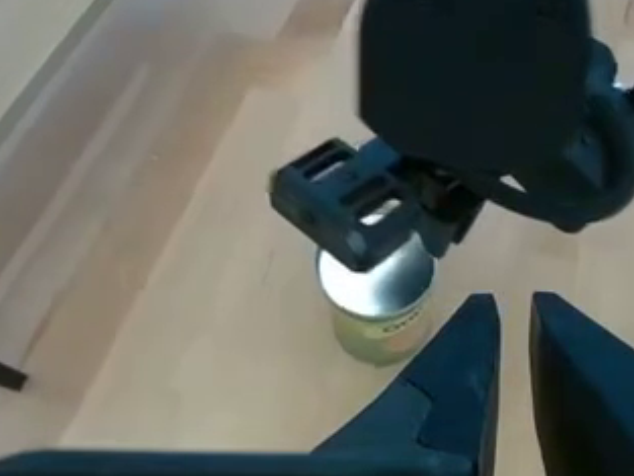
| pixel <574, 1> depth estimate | 147 millimeters |
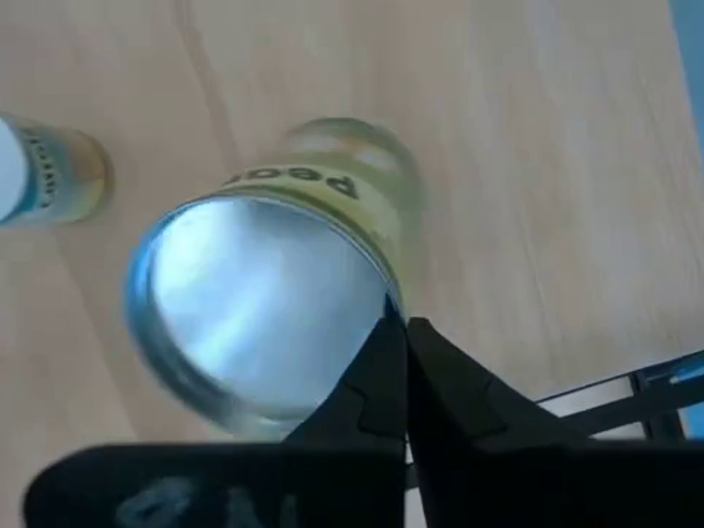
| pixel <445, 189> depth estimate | 209 millimeters |
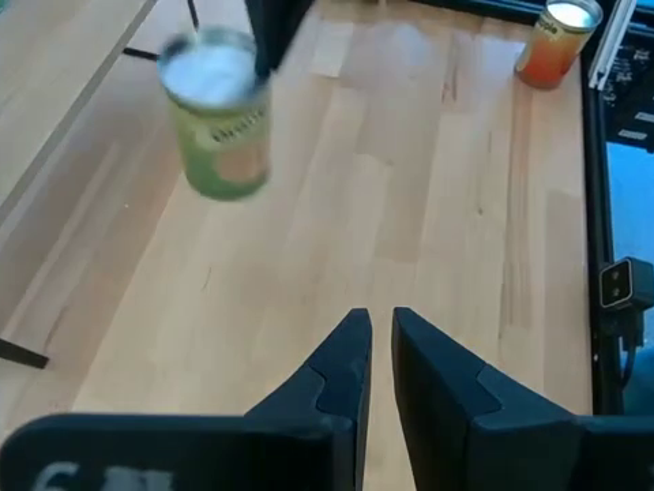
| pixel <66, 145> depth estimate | 524 millimeters |
